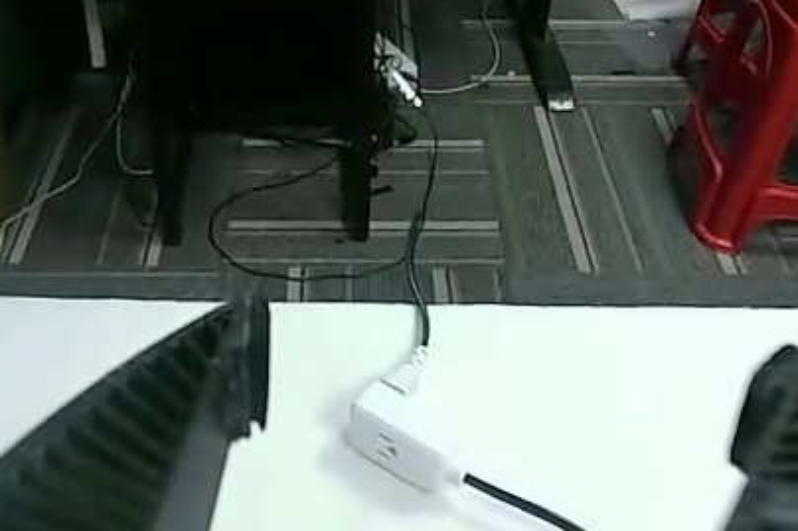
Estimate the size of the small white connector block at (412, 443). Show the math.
Actual size ≈ 5.3 cm
Opposite edges: (354, 405), (460, 475)
Size in pixels = √((460 − 354)² + (475 − 405)²) = 127 px
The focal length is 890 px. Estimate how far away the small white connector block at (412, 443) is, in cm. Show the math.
Depth = focal length × actual size / size in pixels = 890 × 5.3 / 127 = 37.1 cm
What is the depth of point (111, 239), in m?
1.51
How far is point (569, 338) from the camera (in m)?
0.45
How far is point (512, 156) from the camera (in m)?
1.61
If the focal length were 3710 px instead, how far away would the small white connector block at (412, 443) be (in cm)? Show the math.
Depth = focal length × actual size / size in pixels = 3710 × 5.3 / 127 = 154.8 cm
